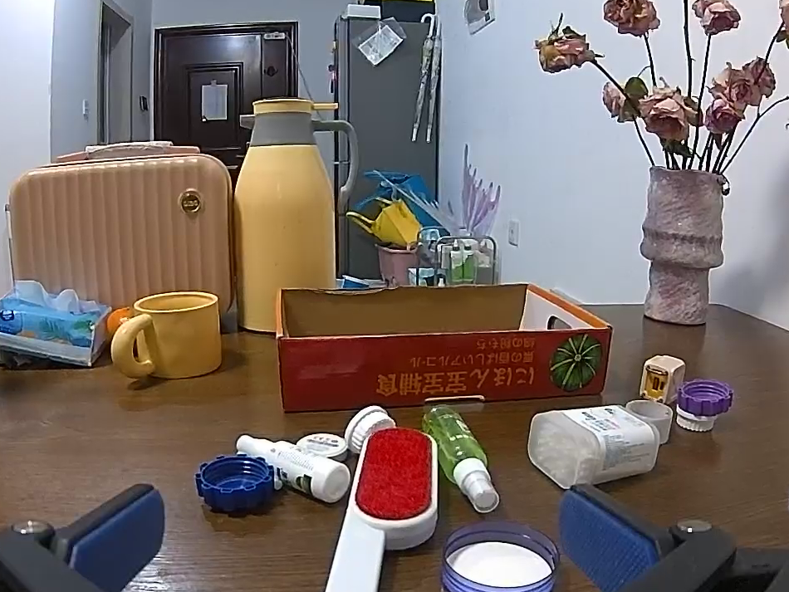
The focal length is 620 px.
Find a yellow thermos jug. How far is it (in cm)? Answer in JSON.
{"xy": [285, 208], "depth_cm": 78.9}
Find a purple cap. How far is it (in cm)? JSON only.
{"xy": [700, 396], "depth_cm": 52.3}
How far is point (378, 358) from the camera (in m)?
0.559
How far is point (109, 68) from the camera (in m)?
3.839
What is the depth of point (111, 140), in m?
3.958
